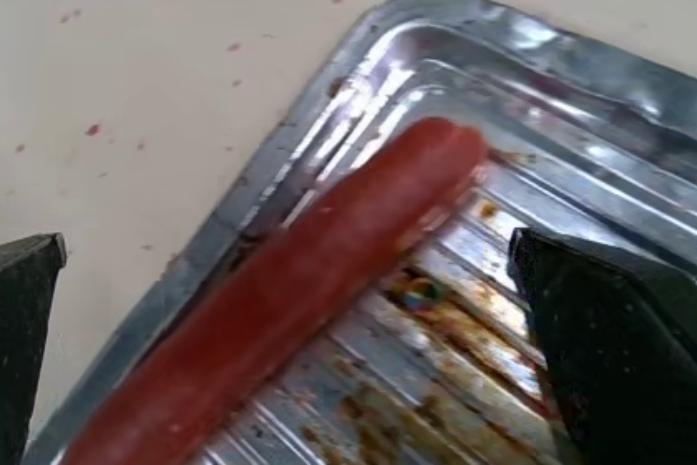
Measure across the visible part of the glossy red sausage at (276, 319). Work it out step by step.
True size ≈ 2.0 cm
Edge pixels: (233, 273), (303, 348)
Size in the image = √((303 - 233)² + (348 - 273)²) = 103 px
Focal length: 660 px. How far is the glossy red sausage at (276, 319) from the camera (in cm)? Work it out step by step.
Distance = focal length × true size / size in the image = 660 × 2.0 / 103 = 12.8 cm
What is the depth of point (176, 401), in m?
0.12
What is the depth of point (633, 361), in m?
0.07
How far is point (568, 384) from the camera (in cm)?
8.7
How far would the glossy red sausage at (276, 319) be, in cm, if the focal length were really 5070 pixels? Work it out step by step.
Distance = focal length × true size / size in the image = 5070 × 2.0 / 103 = 98.4 cm
